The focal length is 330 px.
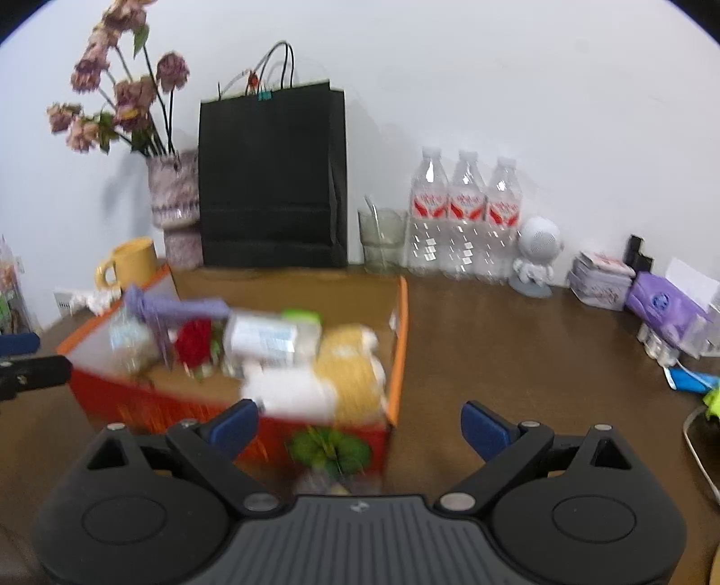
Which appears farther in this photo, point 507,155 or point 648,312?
point 507,155

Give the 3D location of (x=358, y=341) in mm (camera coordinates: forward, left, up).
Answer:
(300, 3, -15)

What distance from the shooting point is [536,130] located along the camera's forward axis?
45.5 centimetres

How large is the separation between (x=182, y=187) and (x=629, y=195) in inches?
33.67

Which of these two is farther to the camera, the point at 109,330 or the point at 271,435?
the point at 109,330

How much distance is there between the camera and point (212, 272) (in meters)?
0.413

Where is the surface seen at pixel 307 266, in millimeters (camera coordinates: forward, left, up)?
(544, 90, 96)

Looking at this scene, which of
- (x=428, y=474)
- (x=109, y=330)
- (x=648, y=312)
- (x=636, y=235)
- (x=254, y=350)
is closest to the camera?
(x=428, y=474)

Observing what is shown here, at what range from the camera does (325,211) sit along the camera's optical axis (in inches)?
19.44

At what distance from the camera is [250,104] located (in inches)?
17.27

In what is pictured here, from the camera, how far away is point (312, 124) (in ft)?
1.417

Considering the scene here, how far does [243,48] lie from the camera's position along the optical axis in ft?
1.509

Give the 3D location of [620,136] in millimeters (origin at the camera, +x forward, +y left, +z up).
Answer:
(407, -480, 350)

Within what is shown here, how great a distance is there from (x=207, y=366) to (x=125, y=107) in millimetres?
459

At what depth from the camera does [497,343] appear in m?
0.401

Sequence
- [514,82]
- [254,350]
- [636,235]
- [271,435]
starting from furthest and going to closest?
1. [636,235]
2. [514,82]
3. [254,350]
4. [271,435]

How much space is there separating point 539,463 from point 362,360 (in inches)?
7.80

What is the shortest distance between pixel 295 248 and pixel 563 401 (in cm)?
44.6

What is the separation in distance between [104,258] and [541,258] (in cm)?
113.4

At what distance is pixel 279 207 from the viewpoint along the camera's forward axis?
507 mm

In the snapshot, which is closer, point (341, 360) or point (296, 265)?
point (341, 360)

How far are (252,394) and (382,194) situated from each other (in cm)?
45.4

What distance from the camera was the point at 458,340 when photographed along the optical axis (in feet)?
1.330
